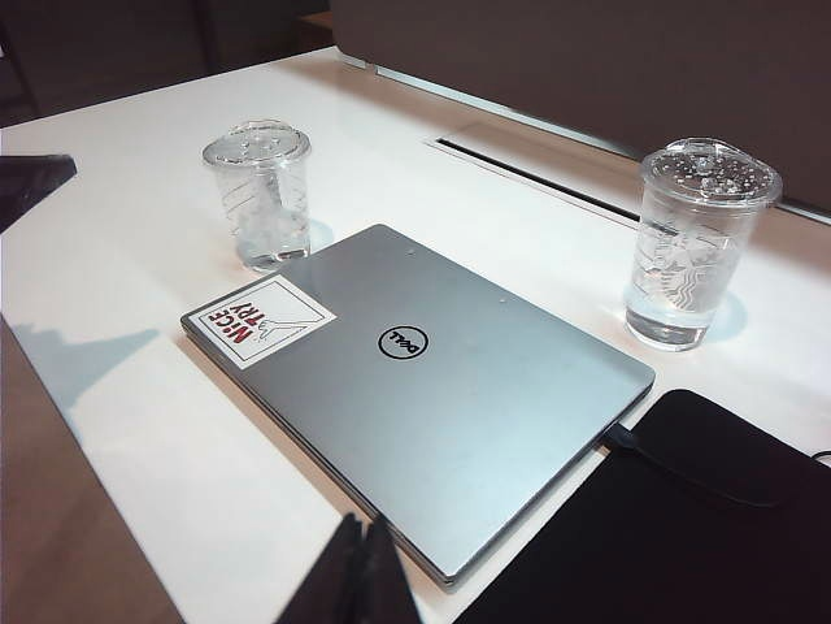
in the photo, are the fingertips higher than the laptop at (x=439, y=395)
no
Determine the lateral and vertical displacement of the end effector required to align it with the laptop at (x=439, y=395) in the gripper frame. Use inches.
right 0.6, down 7.7
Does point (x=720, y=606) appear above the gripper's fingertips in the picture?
no
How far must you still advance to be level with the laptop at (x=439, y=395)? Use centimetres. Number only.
27.1
